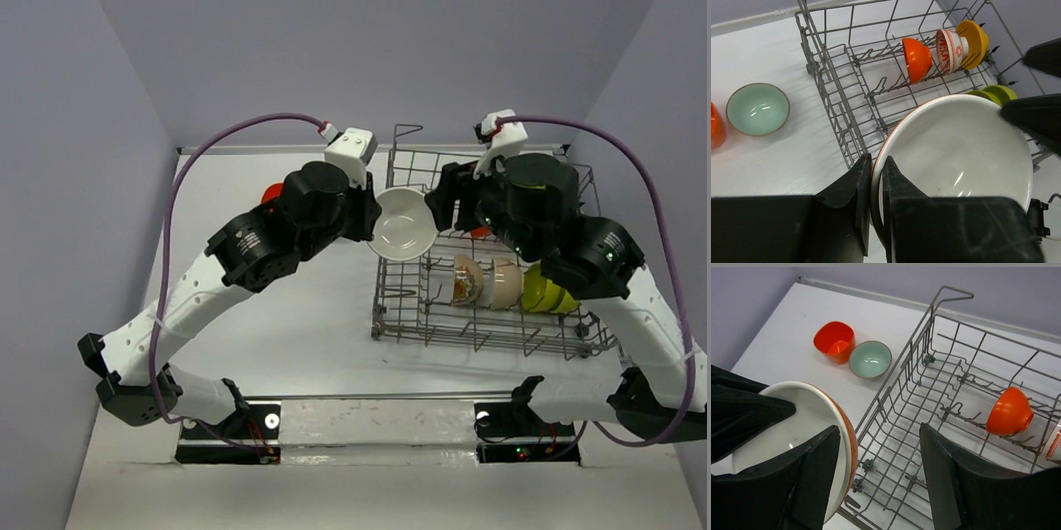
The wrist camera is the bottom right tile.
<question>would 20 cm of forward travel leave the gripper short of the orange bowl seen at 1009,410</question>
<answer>no</answer>
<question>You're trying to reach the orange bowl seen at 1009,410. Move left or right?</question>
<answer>right</answer>
